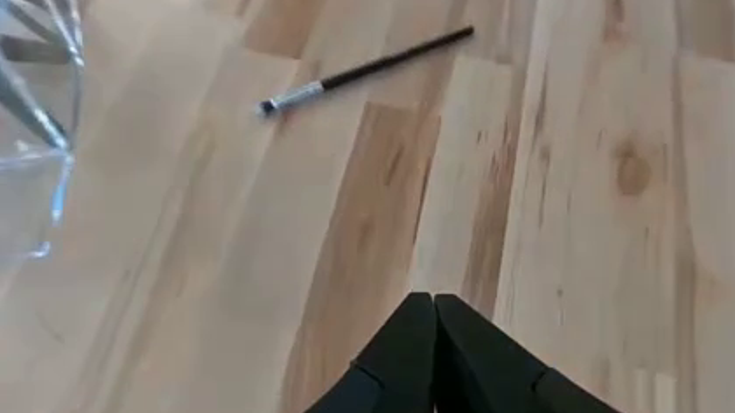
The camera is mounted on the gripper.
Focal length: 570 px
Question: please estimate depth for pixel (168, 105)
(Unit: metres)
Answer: About 0.324 metres from the camera.

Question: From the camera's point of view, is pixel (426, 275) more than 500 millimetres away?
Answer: no

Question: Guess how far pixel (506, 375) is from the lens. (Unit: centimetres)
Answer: I'd estimate 7.1 centimetres.

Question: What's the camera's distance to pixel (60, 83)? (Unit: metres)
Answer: 0.329 metres from the camera.

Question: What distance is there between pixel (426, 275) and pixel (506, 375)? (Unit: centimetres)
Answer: I get 21.1 centimetres.

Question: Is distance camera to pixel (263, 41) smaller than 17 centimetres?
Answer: no

